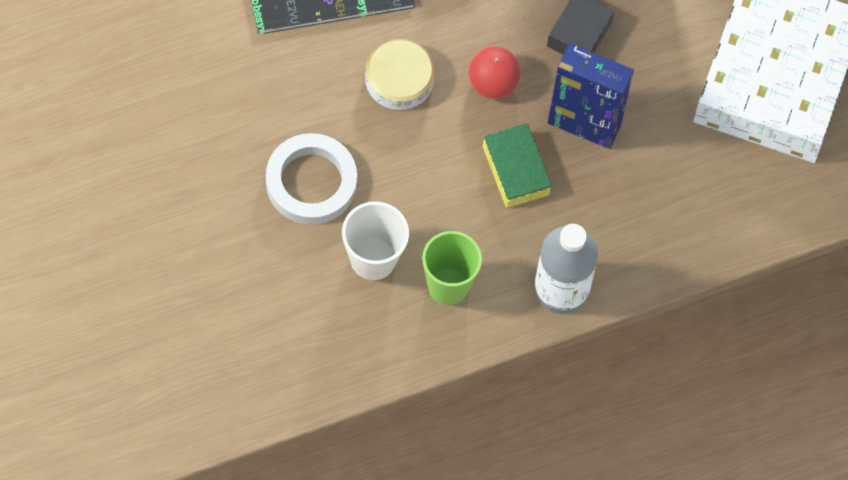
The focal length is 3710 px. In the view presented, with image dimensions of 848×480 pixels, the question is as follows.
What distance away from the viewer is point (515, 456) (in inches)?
202.31

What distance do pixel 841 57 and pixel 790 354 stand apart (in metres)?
0.733

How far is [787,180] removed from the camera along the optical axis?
15.065 ft

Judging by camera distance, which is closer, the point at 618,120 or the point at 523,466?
the point at 618,120

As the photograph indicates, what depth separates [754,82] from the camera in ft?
15.003

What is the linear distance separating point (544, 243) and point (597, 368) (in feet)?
2.638

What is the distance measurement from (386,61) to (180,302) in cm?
39.8

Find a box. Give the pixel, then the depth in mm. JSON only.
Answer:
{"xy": [590, 96], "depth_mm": 4484}

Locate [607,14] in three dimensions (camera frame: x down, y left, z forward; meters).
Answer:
(-0.281, -0.229, 4.628)

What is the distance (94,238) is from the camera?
4.522 meters

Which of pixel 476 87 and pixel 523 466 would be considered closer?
pixel 476 87

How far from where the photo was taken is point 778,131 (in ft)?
14.947

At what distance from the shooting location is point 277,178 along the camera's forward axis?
4536mm

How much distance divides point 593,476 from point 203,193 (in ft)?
2.825

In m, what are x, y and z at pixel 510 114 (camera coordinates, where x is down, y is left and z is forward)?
(-0.156, -0.107, 4.609)

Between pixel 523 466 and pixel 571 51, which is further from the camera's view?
pixel 523 466

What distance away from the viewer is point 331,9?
15.225ft

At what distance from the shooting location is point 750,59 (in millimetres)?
4584
